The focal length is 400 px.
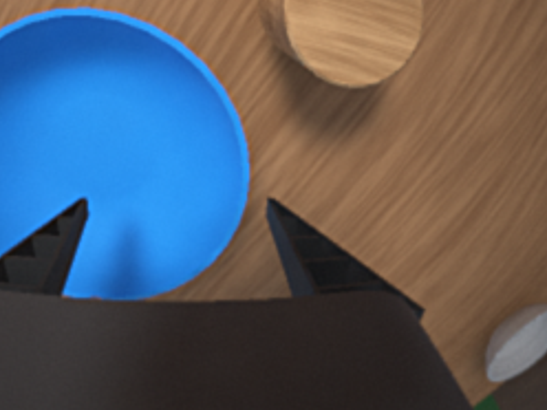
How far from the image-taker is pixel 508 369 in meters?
0.355

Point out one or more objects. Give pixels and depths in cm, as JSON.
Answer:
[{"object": "cylinder", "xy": [345, 9], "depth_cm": 12.6}, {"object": "bowl", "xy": [102, 144], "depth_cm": 19.6}]

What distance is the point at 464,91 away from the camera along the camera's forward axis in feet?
0.727

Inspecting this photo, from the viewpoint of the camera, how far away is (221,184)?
19.5 cm

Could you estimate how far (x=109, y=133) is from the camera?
0.194 meters

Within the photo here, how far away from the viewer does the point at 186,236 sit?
0.688 ft

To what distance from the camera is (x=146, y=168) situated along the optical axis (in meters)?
0.207

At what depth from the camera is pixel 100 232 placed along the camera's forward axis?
215 millimetres

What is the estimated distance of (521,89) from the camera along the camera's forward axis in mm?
229
